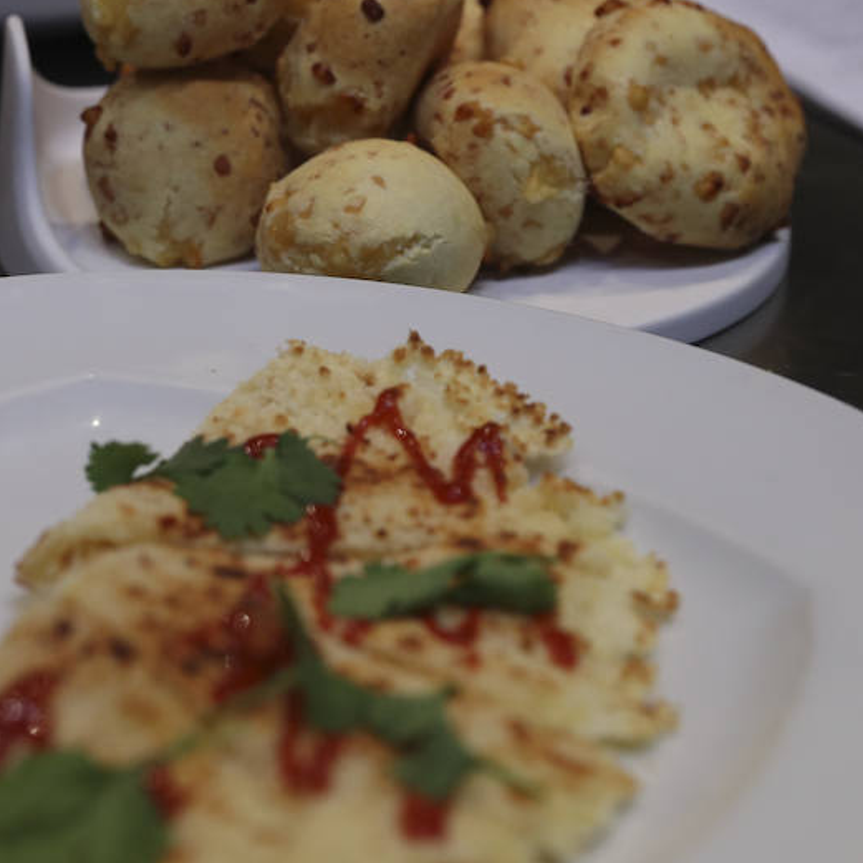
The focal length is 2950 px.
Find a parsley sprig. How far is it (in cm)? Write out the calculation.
Position in the image: (226, 479)
Edges: (88, 466), (338, 491)
Size in the image = sqrt((338 - 88)^2 + (491 - 466)^2) = 251 px
True size ≈ 4.6 cm
Distance from the camera = focal length * true size / size in the image = 2950 * 4.6 / 251 = 54.1 cm
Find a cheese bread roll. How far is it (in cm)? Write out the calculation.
Position in the image: (686, 125)
Edges: (607, 12), (764, 236)
Size in the image = sqrt((764 - 607)^2 + (236 - 12)^2) = 274 px
True size ≈ 5.9 cm
Distance from the camera = focal length * true size / size in the image = 2950 * 5.9 / 274 = 63.5 cm
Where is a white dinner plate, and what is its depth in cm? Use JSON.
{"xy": [568, 284], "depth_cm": 64.2}
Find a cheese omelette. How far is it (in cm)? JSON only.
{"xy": [264, 731], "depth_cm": 48.5}
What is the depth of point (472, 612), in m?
0.51
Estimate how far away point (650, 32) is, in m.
0.64
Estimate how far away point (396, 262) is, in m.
0.61
